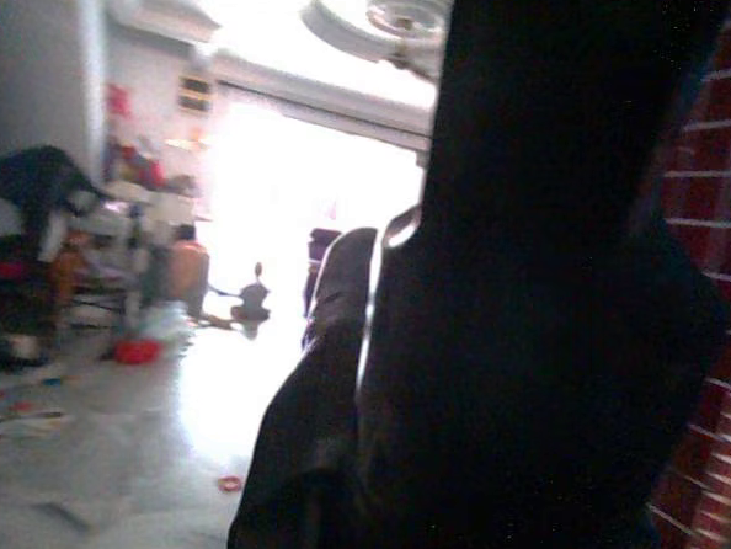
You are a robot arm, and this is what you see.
camera-nearest of the surface at 614,46 and the surface at 713,516	The surface at 614,46.
farther from camera (the surface at 511,124 vs the surface at 695,485)	The surface at 695,485.
depth of the surface at 718,500	0.473 meters.
distance camera to the surface at 591,74	0.050 meters.
the surface at 555,117 camera depth	0.052 meters.
